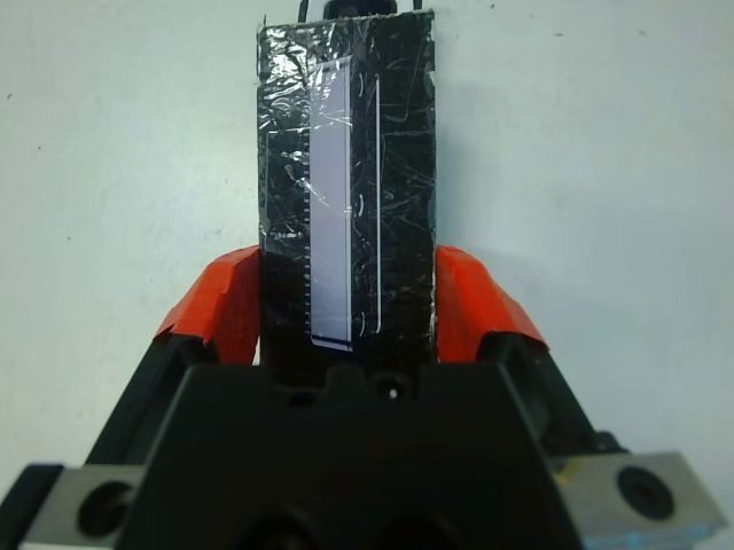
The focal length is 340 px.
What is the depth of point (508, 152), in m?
0.14
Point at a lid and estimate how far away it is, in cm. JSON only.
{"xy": [345, 172], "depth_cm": 11.2}
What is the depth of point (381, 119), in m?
0.11
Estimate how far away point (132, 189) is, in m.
0.15
